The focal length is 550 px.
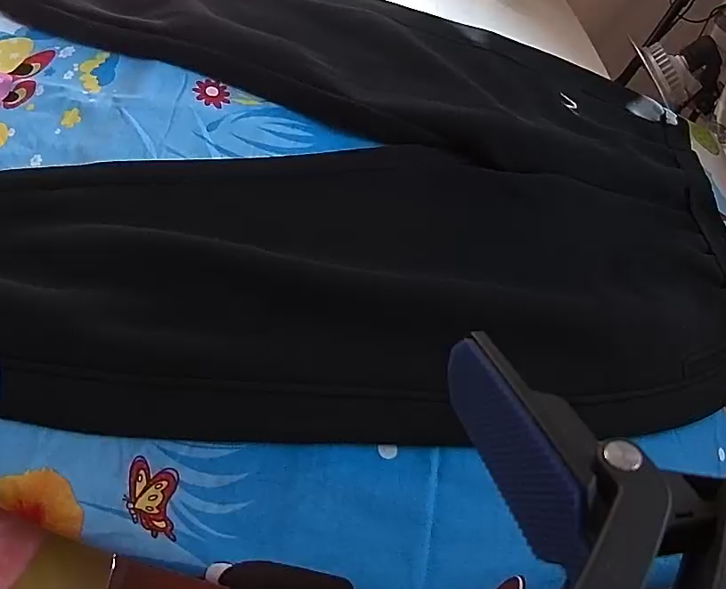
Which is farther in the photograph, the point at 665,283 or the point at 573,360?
the point at 665,283

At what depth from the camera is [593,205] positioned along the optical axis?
46.5 centimetres

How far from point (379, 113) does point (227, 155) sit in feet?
0.42

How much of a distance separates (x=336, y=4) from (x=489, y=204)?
28.3cm

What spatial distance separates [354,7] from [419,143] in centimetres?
20.9

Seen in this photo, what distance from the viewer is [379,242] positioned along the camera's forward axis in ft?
1.25

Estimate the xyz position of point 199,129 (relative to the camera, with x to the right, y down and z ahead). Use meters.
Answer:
(-0.126, -0.129, 0.404)

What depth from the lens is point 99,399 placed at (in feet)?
0.90

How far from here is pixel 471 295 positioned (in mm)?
377

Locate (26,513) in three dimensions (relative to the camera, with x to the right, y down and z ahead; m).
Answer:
(-0.166, 0.127, 0.237)

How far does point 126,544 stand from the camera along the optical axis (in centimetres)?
24.7

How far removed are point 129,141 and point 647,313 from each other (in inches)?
17.54

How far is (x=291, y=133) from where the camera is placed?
0.43 m

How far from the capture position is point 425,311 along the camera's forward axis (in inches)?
14.21

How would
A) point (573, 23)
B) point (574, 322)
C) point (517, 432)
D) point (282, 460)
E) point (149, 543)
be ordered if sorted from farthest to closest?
1. point (573, 23)
2. point (574, 322)
3. point (282, 460)
4. point (149, 543)
5. point (517, 432)

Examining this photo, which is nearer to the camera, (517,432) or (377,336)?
(517,432)

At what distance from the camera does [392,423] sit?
0.33 meters

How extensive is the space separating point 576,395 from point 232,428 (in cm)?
23.7

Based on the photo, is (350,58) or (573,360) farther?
(350,58)

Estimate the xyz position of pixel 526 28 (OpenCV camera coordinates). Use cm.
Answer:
(27.4, -39.1, 76.1)

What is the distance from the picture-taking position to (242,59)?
17.25 inches

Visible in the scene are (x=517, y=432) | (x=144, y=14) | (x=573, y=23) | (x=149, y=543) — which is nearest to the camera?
(x=517, y=432)

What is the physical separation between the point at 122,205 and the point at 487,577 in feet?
1.11
